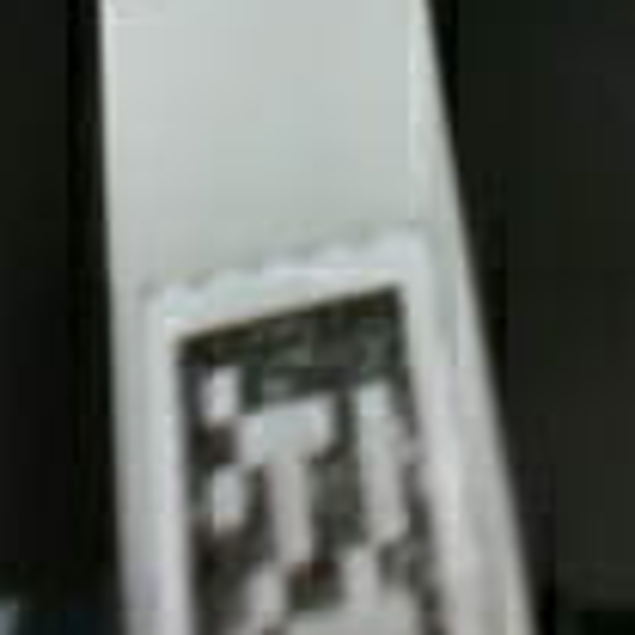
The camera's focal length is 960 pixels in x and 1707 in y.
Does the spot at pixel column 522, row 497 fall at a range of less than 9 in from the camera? Yes.
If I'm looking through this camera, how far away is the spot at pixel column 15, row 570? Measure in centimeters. 10.8 cm.
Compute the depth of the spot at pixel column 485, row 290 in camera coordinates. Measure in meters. 0.116 m.
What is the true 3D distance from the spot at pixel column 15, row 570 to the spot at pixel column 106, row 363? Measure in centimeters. 1.7 cm.
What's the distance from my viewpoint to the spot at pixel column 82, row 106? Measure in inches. 4.8 in.
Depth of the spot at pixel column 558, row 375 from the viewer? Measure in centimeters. 11.4 cm.
